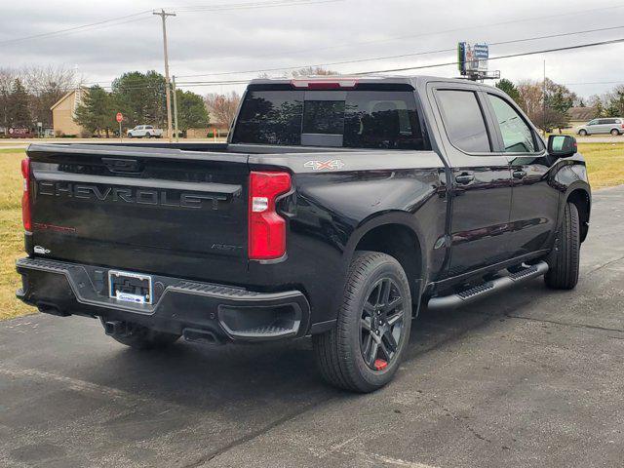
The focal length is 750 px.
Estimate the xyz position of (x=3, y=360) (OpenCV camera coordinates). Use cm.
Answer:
(-211, 86, 512)

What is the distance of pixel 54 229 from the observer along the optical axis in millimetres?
4344

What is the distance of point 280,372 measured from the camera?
4.80 meters

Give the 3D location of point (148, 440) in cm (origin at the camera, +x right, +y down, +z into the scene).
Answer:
(-82, 103, 375)

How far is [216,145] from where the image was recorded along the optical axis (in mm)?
5961

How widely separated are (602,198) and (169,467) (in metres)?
14.3

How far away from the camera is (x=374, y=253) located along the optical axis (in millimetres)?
4453

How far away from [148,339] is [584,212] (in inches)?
172

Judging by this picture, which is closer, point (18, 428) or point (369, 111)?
point (18, 428)

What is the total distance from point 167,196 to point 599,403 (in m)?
2.66

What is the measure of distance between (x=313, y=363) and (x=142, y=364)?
114 centimetres

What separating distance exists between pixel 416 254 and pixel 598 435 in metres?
1.56

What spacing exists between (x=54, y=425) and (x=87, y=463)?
1.84 feet

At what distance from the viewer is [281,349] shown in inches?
209

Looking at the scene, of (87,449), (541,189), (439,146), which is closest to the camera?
(87,449)

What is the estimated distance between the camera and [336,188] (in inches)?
159

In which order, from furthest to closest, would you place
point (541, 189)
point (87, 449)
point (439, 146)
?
1. point (541, 189)
2. point (439, 146)
3. point (87, 449)

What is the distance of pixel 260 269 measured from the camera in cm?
370

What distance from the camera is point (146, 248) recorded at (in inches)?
157

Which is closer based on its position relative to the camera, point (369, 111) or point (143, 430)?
point (143, 430)

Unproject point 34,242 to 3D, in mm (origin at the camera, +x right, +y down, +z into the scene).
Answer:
(-1653, 49, 4461)

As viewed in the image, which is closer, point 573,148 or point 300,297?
point 300,297

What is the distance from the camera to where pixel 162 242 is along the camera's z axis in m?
3.92
